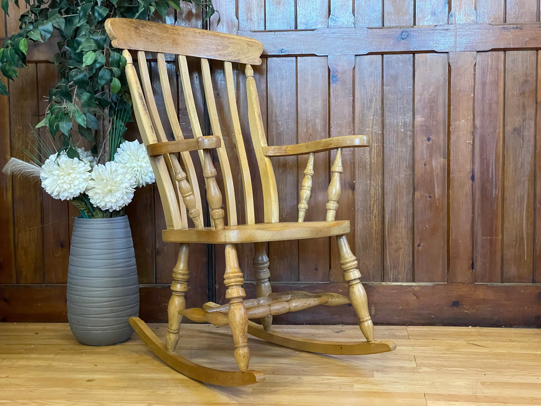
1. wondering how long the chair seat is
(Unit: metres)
0.52
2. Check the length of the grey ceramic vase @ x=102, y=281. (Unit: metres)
0.41
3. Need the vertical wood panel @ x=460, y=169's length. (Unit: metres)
0.82
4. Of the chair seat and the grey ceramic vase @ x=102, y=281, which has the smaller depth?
chair seat
